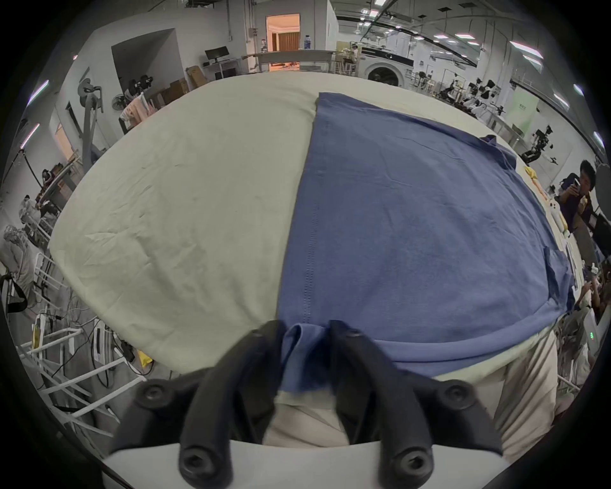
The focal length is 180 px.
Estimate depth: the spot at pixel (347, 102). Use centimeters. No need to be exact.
~29 cm
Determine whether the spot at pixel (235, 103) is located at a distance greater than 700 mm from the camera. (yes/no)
No
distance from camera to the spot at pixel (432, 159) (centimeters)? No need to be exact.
~23 cm
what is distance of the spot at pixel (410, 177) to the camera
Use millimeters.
~214 mm
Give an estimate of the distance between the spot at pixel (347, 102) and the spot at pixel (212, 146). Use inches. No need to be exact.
~11 in
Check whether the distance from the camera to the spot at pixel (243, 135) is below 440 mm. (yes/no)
Yes
